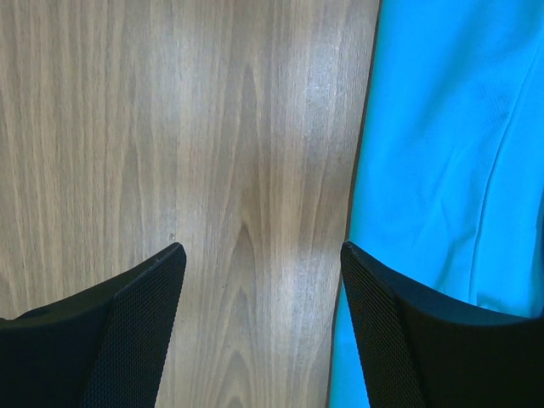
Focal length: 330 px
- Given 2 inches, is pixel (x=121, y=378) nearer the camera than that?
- no
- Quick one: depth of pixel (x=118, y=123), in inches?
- around 8 inches
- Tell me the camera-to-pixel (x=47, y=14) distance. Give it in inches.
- around 8 inches
